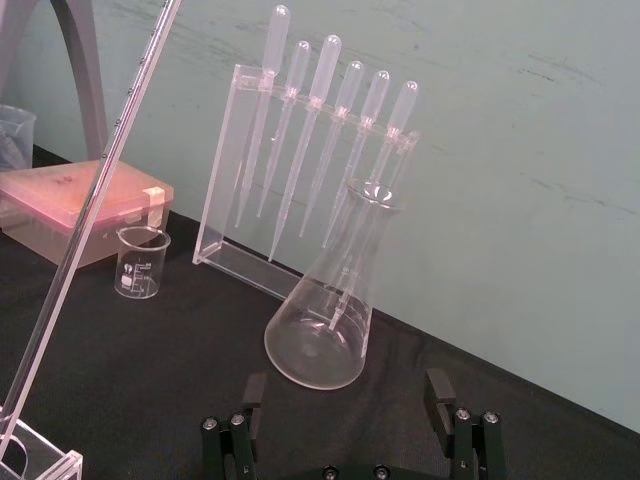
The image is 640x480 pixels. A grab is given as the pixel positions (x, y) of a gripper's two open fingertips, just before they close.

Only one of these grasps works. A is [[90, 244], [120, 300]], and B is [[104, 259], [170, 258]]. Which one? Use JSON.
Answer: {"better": "B", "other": "slips"}

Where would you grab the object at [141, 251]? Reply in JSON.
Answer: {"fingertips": [[100, 262], [178, 269]]}

